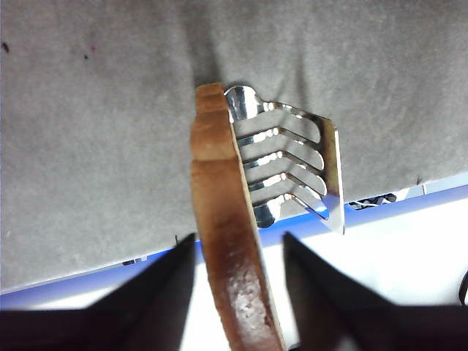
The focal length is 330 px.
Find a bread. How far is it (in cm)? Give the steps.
Position in the image: (223, 210)
Edge pixels: (198, 227), (253, 215)
Size in the image = √((253 - 198)² + (227 - 215)²) = 56 px
Actual size ≈ 1.8 cm
Distance = focal length × actual size / size in the image = 330 × 1.8 / 56 = 10.6 cm
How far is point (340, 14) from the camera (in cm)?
22.0
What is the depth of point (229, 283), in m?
0.102
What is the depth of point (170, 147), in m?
0.223
